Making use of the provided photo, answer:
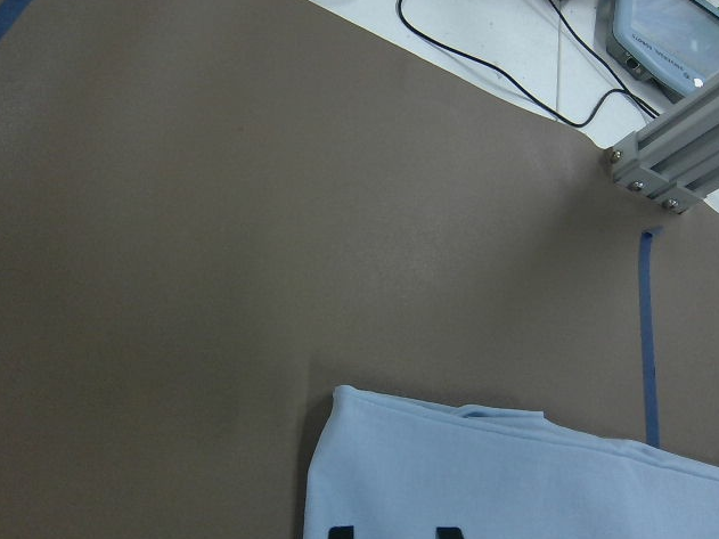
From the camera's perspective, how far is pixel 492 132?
1.163ft

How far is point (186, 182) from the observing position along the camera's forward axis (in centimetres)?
25.5

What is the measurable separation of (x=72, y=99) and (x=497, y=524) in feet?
0.925

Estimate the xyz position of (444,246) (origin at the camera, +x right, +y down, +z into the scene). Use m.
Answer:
(0.049, -0.013, 0.301)

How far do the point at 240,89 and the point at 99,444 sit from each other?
0.622 feet

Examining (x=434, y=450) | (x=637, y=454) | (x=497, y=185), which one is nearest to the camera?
(x=434, y=450)

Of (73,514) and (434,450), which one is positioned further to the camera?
(434,450)

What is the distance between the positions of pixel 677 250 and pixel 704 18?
21.52 inches

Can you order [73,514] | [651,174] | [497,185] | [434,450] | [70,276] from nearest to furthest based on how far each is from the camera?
[73,514], [70,276], [434,450], [497,185], [651,174]

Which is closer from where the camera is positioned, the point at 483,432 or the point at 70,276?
the point at 70,276

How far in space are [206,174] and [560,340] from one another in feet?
0.707

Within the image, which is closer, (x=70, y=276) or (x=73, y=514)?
(x=73, y=514)

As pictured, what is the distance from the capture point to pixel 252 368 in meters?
0.232

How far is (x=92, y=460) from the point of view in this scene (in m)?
0.196

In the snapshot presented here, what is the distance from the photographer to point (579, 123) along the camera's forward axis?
57.8cm

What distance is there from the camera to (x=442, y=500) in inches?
9.52

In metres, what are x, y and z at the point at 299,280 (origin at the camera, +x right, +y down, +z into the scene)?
(-0.029, 0.006, 0.258)

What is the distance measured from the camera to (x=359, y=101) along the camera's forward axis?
12.53 inches

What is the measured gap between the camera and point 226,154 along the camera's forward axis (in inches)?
10.60

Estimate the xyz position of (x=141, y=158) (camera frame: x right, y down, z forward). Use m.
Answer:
(-0.103, -0.052, 0.250)

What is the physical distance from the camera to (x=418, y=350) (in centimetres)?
26.8

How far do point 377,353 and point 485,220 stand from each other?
0.382 feet

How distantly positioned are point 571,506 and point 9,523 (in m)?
0.246
